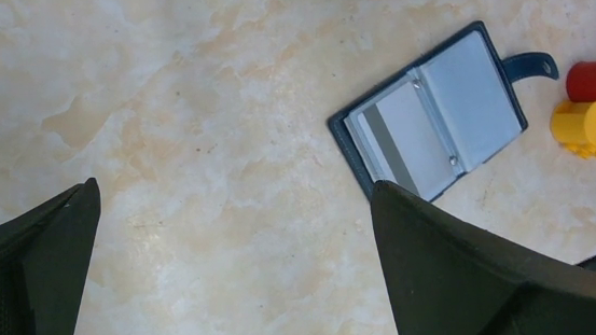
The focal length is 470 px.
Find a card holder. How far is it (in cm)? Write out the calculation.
Location: (437, 119)
Edges: (356, 175), (538, 52)
Size in the image = sqrt((538 - 356)**2 + (175 - 52)**2) = 220 px
Actual size ~ 17.8 cm
Depth = focal length * actual size / size in the image = 470 * 17.8 / 220 = 38.0 cm
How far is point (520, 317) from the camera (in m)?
0.071
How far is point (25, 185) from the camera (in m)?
0.296
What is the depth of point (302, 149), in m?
0.344
